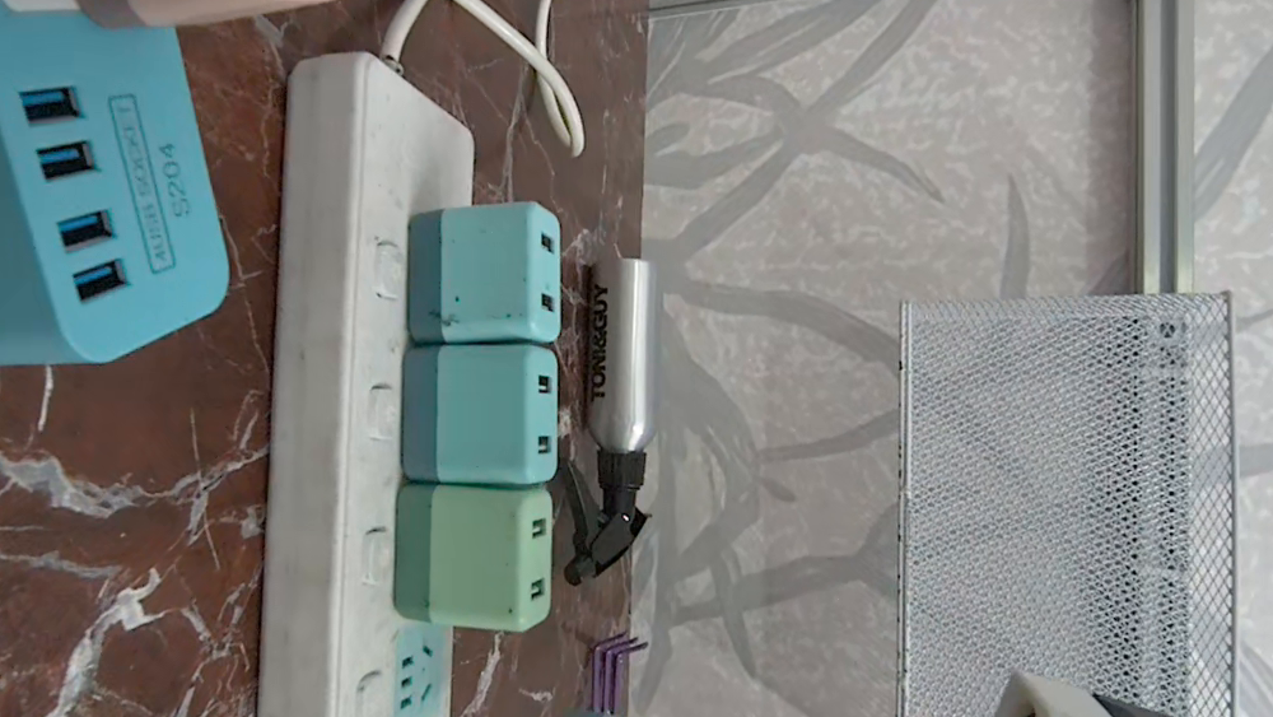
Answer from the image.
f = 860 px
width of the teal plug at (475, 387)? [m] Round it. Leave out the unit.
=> 0.05
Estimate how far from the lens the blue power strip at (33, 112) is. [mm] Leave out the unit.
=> 160
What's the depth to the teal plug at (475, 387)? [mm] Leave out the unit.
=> 272
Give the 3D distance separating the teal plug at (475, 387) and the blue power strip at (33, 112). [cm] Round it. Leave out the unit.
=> 14
